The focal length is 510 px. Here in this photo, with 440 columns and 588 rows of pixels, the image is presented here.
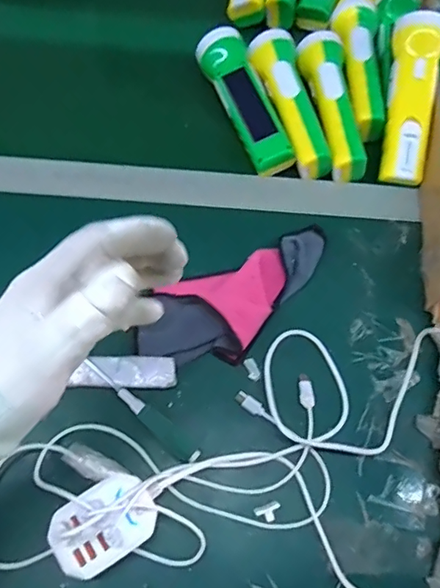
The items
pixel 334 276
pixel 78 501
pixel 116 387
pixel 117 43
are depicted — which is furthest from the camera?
pixel 117 43

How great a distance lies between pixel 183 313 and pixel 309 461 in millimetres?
163

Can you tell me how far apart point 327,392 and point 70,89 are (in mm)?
570

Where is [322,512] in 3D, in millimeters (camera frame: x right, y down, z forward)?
(80, 172, 398)

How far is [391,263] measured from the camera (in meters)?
0.492

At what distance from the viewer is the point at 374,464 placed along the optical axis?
0.415 metres

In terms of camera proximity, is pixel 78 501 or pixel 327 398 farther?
pixel 327 398

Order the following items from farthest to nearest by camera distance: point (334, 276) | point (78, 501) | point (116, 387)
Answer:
point (334, 276) > point (116, 387) > point (78, 501)

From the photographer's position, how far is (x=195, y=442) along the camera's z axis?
1.365 ft

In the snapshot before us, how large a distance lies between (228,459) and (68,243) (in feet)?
0.734

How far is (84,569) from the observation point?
356 millimetres

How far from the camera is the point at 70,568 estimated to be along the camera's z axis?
1.161 ft

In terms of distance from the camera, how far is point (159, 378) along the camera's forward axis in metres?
0.425

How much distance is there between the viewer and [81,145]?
2.479ft

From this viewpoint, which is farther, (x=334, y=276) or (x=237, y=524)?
(x=334, y=276)

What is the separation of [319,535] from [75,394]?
224 mm

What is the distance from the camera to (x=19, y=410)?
0.247m

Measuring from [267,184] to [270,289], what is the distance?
12.5cm

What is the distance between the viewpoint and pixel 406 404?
1.430 ft

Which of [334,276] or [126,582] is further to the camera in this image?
[334,276]

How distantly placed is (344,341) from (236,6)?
424 millimetres

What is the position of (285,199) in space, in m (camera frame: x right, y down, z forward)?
(0.066, -0.095, 0.515)

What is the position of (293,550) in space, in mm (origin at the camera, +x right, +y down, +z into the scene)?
(56, 196, 386)
